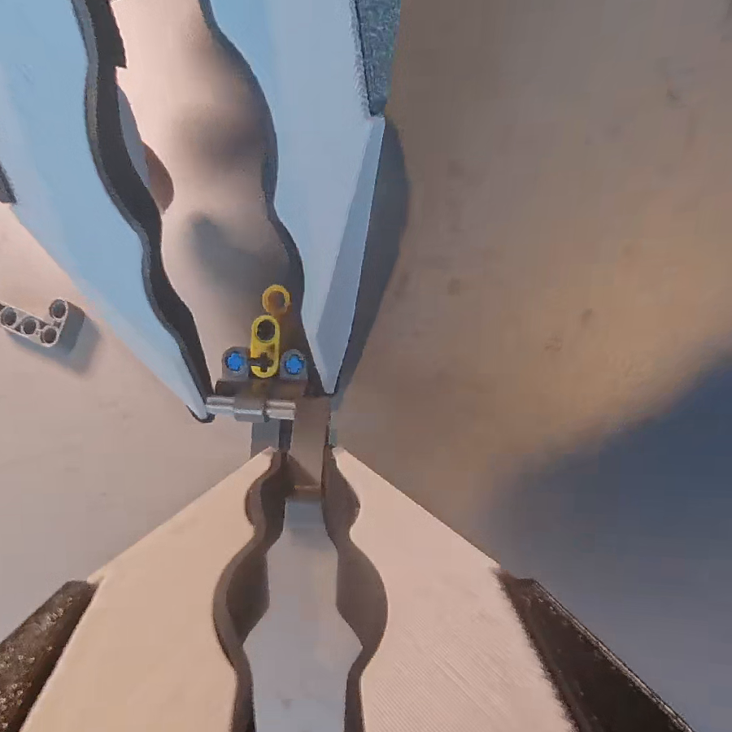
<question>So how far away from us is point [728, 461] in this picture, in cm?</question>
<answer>around 15.9 cm</answer>
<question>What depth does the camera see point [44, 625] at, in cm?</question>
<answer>around 7.8 cm</answer>
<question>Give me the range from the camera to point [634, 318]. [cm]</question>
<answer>around 17.2 cm</answer>
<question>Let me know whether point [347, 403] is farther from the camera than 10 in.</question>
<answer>no</answer>
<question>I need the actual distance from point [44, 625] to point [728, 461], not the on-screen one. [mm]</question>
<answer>around 151 mm</answer>
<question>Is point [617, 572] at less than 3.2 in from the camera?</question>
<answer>no</answer>
